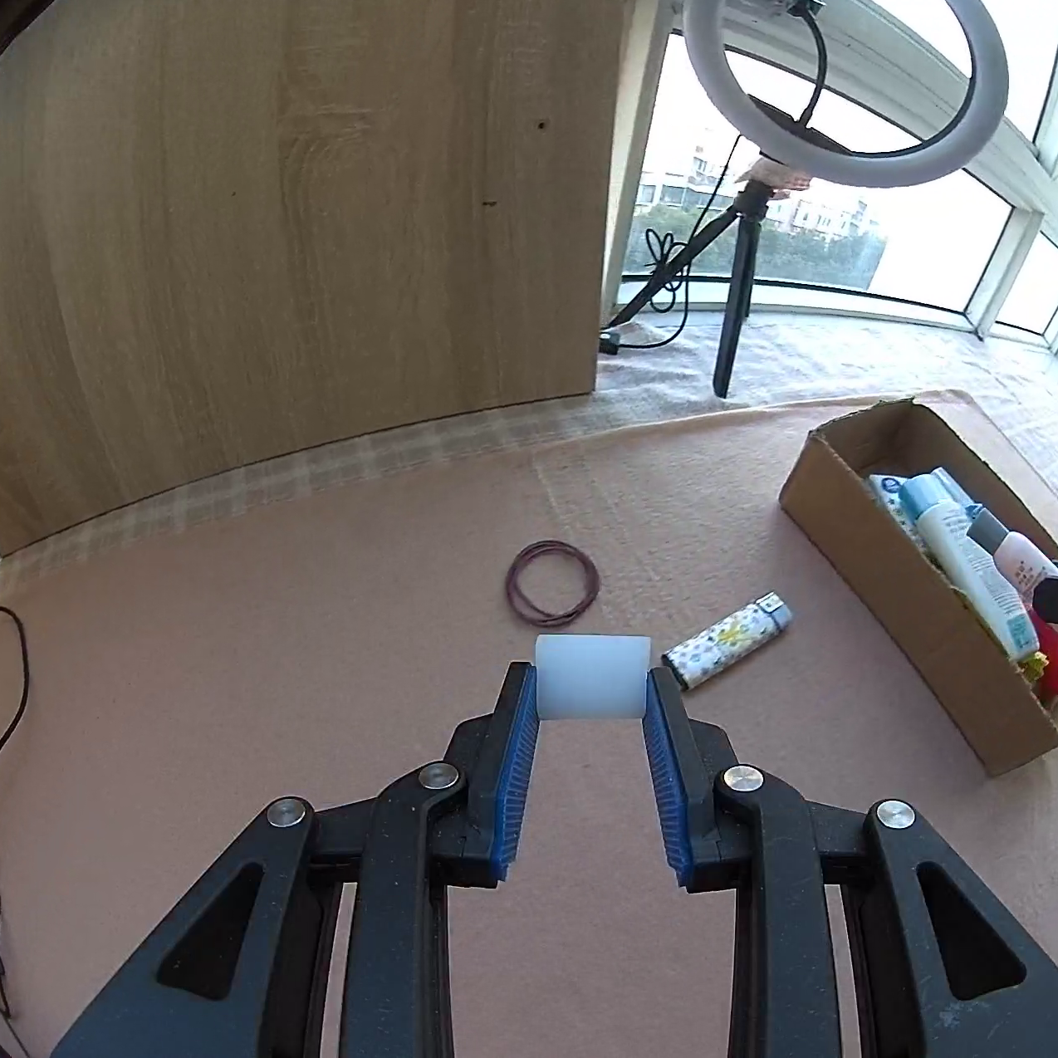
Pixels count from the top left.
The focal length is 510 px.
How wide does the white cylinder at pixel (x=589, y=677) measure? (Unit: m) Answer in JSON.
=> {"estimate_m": 0.025}
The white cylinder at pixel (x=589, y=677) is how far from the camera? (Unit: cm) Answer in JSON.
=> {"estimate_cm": 11.4}
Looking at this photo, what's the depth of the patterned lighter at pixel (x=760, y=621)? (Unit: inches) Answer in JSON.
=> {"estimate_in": 10.4}
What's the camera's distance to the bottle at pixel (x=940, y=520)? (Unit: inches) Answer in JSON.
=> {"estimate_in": 10.5}
